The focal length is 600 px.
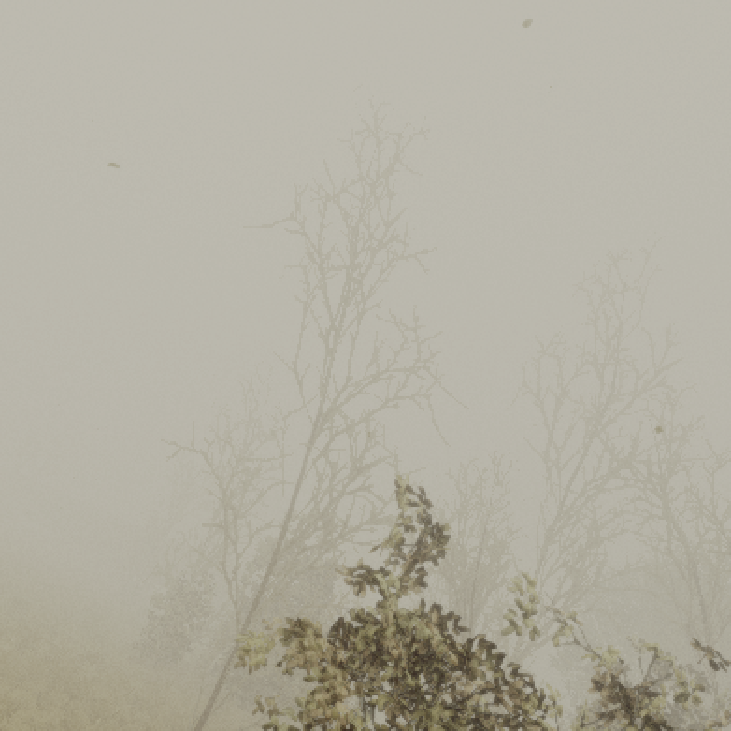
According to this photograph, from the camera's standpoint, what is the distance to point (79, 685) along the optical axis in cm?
1182

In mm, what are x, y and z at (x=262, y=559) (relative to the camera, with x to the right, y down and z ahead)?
(-3728, 6986, 20245)

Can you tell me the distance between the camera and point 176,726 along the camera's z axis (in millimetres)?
12993

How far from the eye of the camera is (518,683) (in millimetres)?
4792

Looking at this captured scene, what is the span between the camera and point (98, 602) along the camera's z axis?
28254 mm

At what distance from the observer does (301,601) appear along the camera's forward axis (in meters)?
19.2

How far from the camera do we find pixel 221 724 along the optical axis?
47.7 ft

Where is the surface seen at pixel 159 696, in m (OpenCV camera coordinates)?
(-5.55, 8.93, 14.56)

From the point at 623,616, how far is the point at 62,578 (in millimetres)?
28461

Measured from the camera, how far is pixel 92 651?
53.0 feet

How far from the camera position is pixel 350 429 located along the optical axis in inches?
498

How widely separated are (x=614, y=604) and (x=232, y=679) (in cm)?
2047

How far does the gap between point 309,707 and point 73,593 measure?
2912cm
